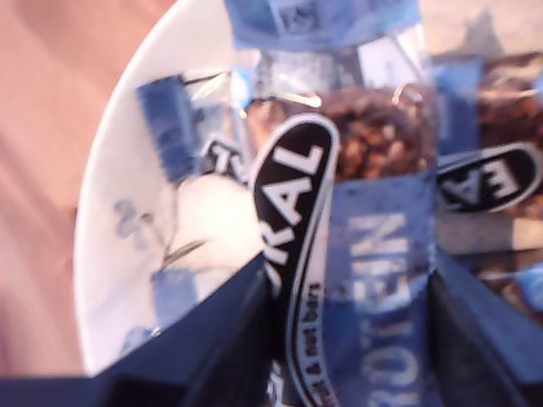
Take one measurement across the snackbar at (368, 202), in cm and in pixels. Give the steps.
Real span ≈ 3.3 cm
Edge pixels: (259, 217), (435, 194)
Span in the image = √((435 - 259)² + (217 - 194)²) = 177 px
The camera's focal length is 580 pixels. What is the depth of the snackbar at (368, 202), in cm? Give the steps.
Depth = focal length · real span / span in the image = 580 · 3.3 / 177 = 10.8 cm
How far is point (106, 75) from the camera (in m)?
0.232
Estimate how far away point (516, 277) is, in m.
0.134
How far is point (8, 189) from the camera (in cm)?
26.2
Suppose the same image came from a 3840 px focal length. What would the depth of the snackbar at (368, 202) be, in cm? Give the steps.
Depth = focal length · real span / span in the image = 3840 · 3.3 / 177 = 71.6 cm
